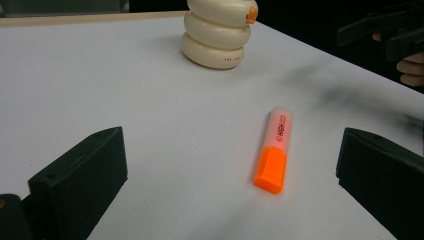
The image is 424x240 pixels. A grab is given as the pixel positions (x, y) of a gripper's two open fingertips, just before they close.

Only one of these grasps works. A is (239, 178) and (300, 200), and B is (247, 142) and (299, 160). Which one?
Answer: B

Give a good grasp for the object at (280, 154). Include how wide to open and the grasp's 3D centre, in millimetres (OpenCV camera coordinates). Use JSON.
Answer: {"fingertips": [[253, 136], [296, 153]], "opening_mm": 47, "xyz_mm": [66, 26, 229]}

